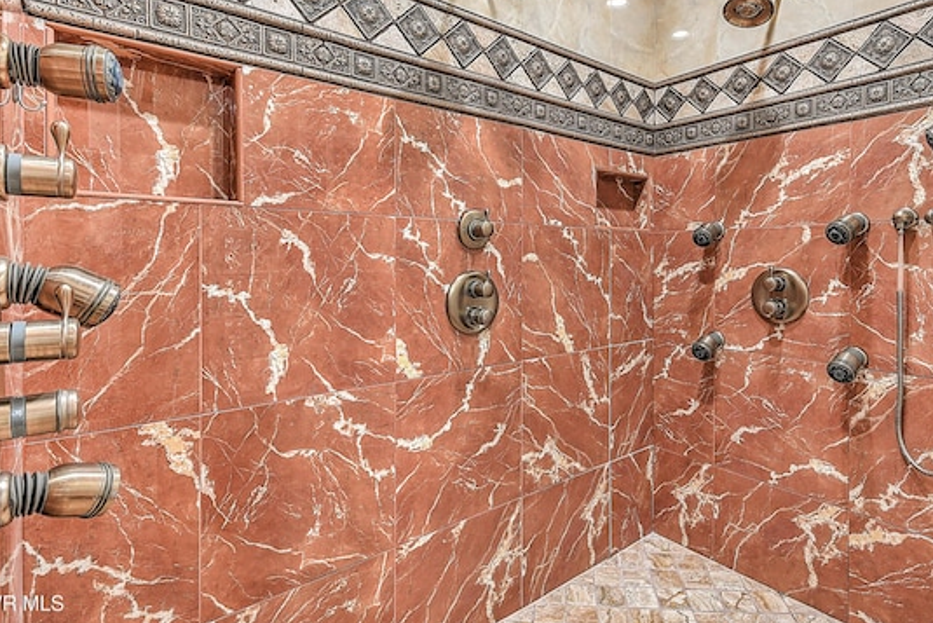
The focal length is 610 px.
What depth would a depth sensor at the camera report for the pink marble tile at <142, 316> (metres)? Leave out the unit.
1.21
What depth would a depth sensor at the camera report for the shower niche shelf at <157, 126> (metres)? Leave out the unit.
1.28
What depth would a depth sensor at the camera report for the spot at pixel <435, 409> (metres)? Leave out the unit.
1.64
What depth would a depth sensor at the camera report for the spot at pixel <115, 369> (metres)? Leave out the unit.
1.19
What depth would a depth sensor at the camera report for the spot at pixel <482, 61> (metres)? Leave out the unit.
1.75
